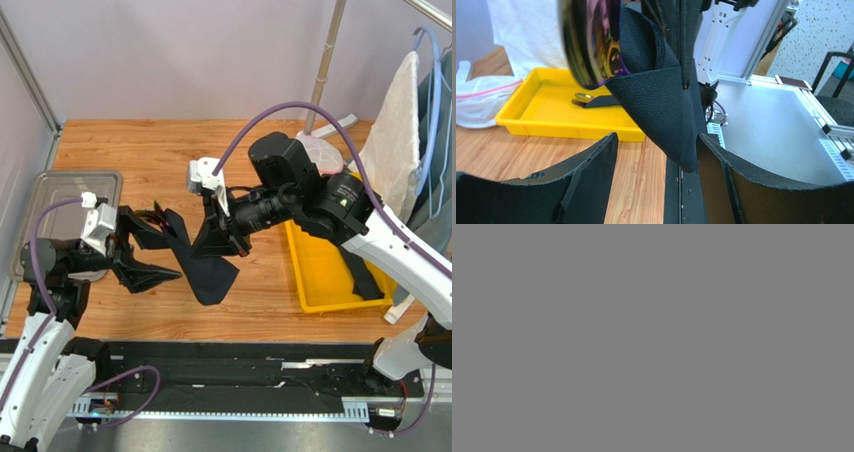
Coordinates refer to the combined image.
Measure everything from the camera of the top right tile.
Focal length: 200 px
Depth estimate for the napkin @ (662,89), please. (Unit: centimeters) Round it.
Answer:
11cm
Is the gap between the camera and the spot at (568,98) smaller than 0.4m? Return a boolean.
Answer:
false
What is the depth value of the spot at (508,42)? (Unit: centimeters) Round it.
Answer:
61cm
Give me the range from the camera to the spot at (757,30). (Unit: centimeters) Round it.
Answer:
76cm
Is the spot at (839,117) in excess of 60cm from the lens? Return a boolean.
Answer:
true
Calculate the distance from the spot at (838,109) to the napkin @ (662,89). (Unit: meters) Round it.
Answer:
1.44m
